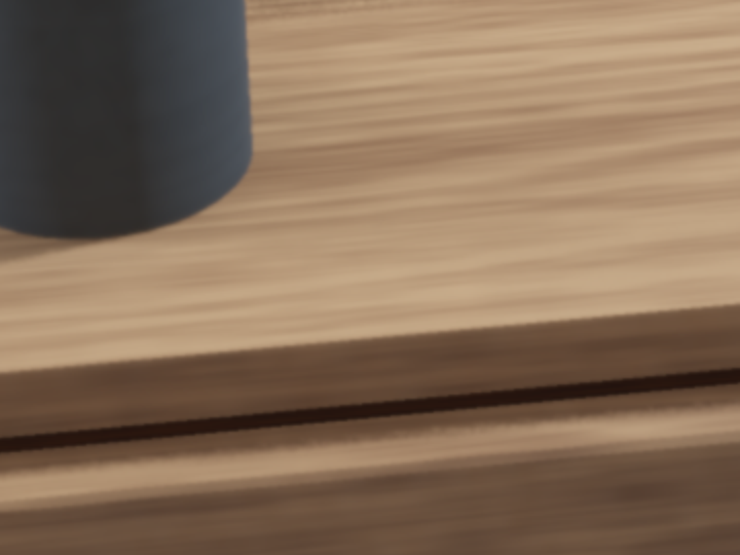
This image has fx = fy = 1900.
| sensor-to-cylinder @ [85, 33] distance | 25.7 cm |
| true distance the cylinder @ [85, 33] to point [68, 531] | 6.7 cm |
| point [68, 531] z distance from camera | 25.1 cm |
| estimated depth of point [722, 299] | 26.2 cm |
